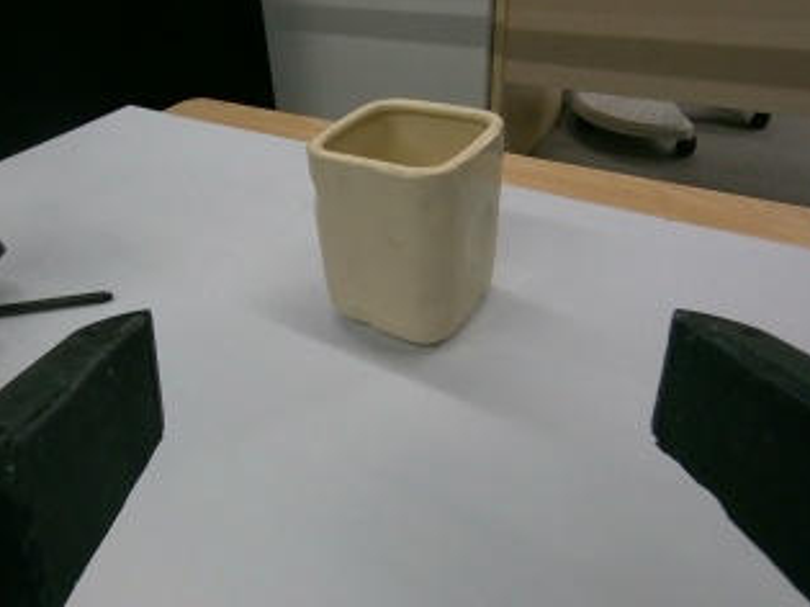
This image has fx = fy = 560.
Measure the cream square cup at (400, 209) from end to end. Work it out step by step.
Real span ≈ 13.0 cm
Edges: (392, 336), (408, 100)
Span in pixels = √((408 - 392)² + (336 - 100)²) = 237 px
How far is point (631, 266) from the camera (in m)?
0.350
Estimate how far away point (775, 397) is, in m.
0.070
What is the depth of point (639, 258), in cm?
35.5
